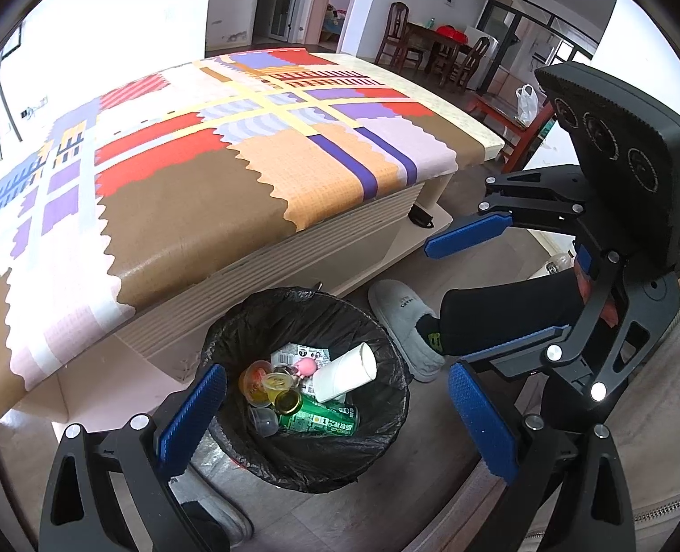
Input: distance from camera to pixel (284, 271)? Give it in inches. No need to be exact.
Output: It's about 15 inches away.
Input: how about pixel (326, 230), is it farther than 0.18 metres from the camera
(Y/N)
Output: Y
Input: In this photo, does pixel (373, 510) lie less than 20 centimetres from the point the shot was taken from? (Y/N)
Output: N
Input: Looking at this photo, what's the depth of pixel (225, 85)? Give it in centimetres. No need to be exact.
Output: I'd say 43 centimetres.
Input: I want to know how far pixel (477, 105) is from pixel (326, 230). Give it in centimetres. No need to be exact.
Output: It comes to 143 centimetres.
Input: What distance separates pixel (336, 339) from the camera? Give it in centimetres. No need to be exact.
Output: Looks like 40 centimetres.
